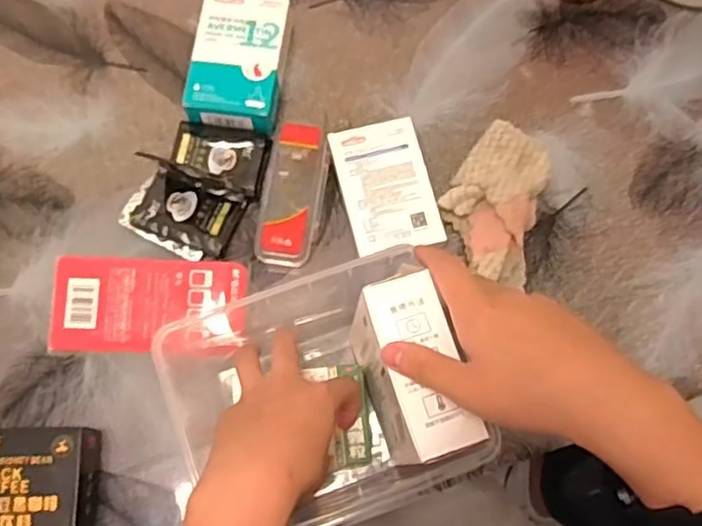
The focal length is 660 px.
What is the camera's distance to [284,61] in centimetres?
64.4

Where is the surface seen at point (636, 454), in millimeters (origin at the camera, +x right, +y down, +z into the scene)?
(144, 97, 323)

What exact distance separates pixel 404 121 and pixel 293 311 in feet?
0.642

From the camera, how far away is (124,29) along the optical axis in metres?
0.657

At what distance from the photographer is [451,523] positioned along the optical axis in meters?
0.934

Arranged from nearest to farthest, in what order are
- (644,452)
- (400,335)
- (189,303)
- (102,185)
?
(644,452)
(400,335)
(189,303)
(102,185)

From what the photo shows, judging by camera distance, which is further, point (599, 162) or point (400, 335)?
point (599, 162)

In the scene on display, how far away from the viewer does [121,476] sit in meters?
0.525

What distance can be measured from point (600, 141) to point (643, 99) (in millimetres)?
63

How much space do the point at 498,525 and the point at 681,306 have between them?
49.9 cm

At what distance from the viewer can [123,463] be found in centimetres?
52.9

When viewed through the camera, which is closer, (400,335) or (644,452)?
(644,452)

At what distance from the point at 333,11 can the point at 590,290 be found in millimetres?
359

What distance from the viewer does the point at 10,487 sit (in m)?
0.481

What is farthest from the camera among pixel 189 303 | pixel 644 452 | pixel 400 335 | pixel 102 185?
pixel 102 185

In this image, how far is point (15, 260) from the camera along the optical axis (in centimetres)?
58.2

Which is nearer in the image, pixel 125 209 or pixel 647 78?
pixel 125 209

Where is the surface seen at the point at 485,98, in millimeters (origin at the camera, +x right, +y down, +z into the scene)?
(125, -151, 632)

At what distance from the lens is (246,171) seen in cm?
59.1

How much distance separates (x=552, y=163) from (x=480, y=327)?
0.281 m

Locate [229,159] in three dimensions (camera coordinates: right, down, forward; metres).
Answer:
(-0.107, -0.090, 0.597)

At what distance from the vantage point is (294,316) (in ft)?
1.832

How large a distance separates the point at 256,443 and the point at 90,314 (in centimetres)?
26.4
